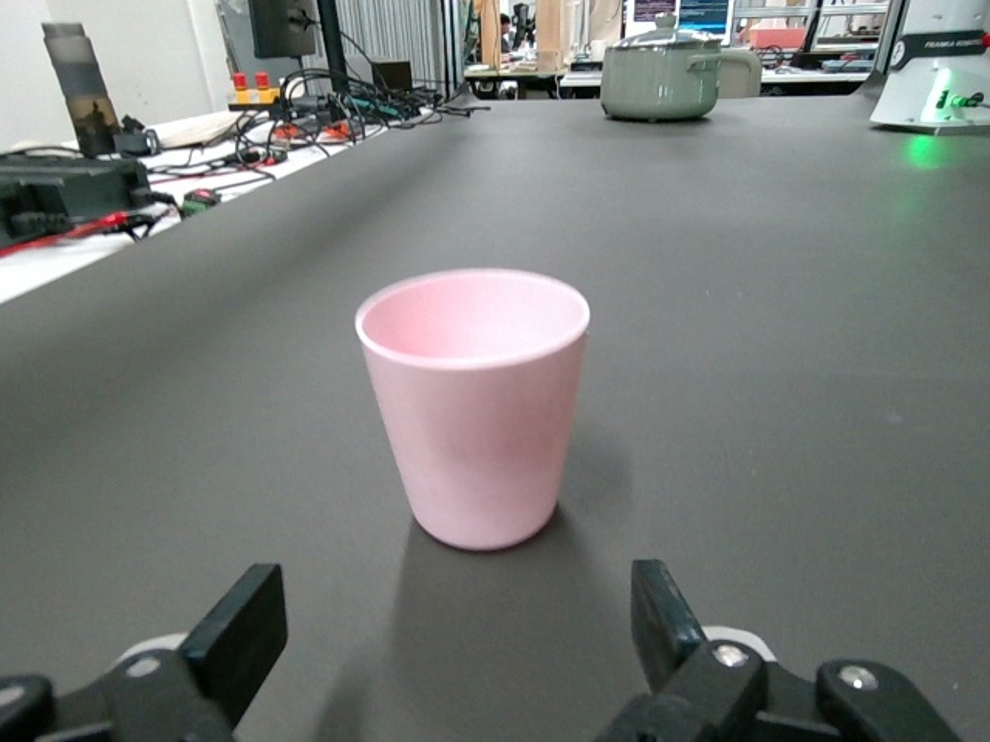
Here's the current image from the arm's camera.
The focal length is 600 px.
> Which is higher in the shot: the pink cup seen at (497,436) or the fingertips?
The pink cup seen at (497,436).
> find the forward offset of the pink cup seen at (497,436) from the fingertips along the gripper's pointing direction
Approx. 2.1 cm.
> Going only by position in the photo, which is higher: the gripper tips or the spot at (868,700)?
The gripper tips.
